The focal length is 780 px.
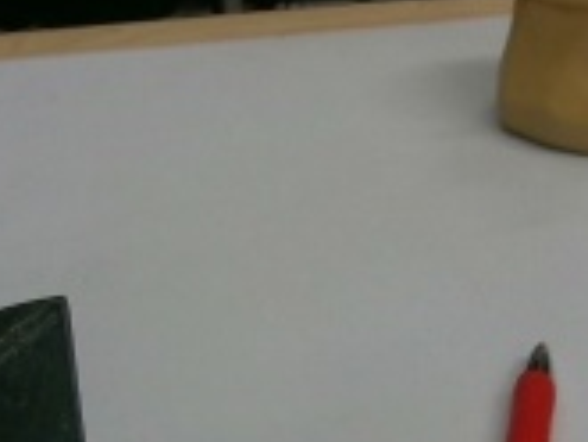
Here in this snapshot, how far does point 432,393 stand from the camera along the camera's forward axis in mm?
212

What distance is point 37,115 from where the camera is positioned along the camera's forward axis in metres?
0.365

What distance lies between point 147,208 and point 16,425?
22.2cm

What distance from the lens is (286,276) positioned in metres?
0.260

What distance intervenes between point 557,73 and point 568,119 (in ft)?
0.064

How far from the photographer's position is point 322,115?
36.0 cm

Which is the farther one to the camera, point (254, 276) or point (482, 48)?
point (482, 48)

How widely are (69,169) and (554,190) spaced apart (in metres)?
0.193

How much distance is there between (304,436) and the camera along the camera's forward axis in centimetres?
20.2

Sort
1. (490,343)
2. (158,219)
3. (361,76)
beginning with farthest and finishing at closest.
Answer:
(361,76) → (158,219) → (490,343)

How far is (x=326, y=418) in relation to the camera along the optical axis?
20.7cm

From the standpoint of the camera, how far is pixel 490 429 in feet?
0.657

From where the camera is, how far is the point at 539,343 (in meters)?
0.215

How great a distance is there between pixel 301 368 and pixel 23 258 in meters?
0.110

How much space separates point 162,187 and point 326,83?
0.115m

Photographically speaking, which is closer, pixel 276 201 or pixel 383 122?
pixel 276 201

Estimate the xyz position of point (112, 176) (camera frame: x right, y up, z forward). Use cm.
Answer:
(-7.0, 1.7, 31.8)

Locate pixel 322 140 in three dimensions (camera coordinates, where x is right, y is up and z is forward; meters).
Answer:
(0.013, 0.034, 0.338)

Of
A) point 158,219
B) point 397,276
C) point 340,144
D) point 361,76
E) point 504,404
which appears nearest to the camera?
point 504,404

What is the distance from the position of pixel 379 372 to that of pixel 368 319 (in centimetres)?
2.4

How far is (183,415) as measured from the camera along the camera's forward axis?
21.0 centimetres

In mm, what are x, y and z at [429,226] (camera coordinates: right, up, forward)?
(50, -2, 282)

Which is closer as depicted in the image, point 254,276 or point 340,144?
point 254,276
